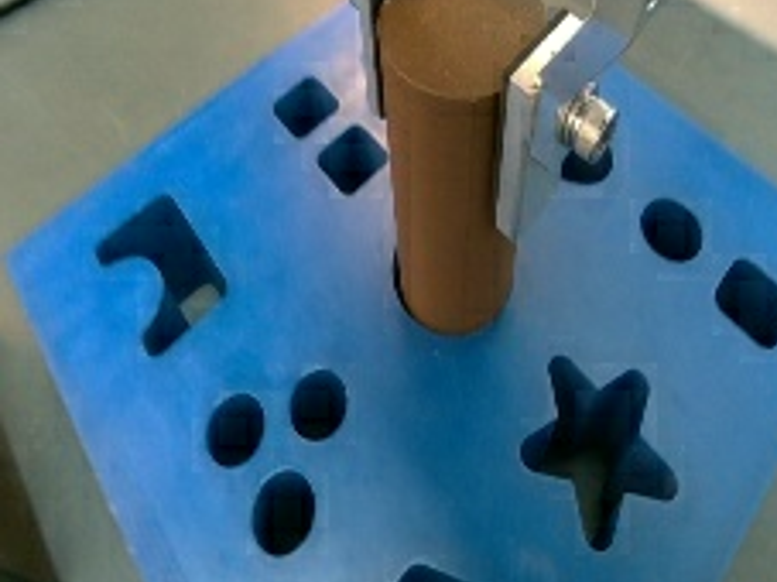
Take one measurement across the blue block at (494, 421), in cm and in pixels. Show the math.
Actual size ≈ 24.5 cm
Opposite edges: (70, 207), (736, 543)
Apparent size = √((736 − 70)² + (543 − 207)²) = 746 px
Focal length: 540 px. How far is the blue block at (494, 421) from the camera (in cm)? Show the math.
Depth = focal length × actual size / apparent size = 540 × 24.5 / 746 = 17.7 cm
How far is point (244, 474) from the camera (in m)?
0.16
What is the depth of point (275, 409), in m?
0.17
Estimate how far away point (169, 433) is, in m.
0.17
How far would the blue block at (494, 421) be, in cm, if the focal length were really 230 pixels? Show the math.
Depth = focal length × actual size / apparent size = 230 × 24.5 / 746 = 7.6 cm
